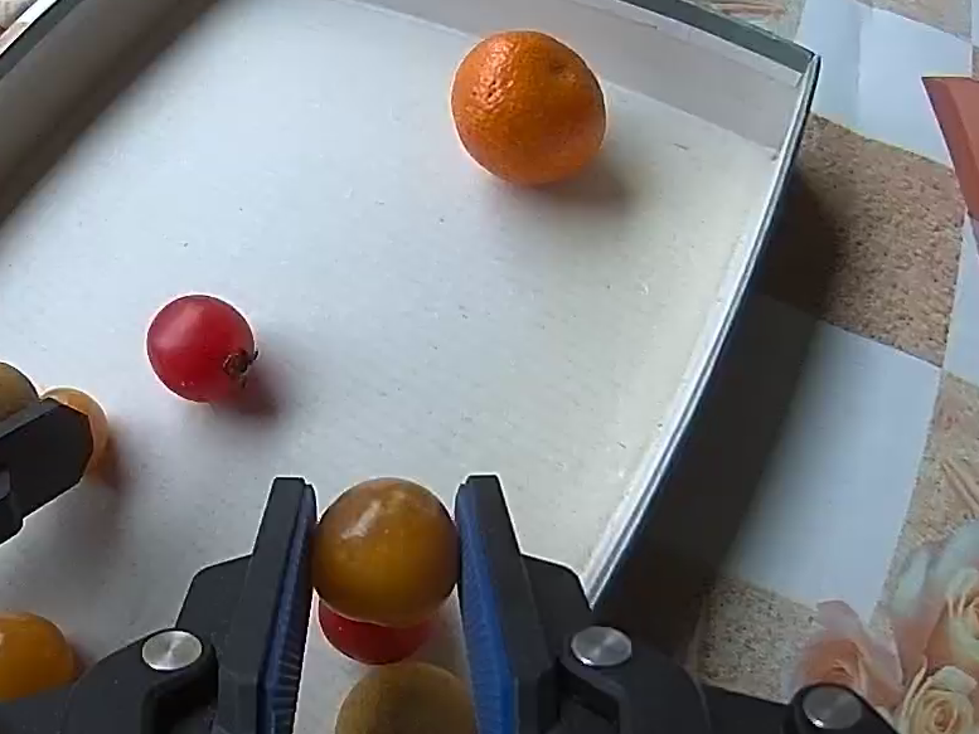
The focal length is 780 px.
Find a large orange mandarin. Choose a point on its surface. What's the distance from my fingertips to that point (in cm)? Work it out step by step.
Where the fingertips would meet: at (386, 523), depth ≈ 12.9 cm
Large orange mandarin: at (528, 98), depth ≈ 16.8 cm
Forward = object depth - fingertip depth = 16.8 - 12.9 = 3.9 cm
Right of the fingertips ≈ 3.2 cm
Down from the fingertips ≈ -8.4 cm
Distance = sqrt(forward^2 + right^2 + down^2) = sqrt(3.9^2 + 3.2^2 + (-8.4)^2) = 9.8 cm
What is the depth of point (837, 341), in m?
0.160
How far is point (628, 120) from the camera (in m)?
0.198
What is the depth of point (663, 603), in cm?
14.1
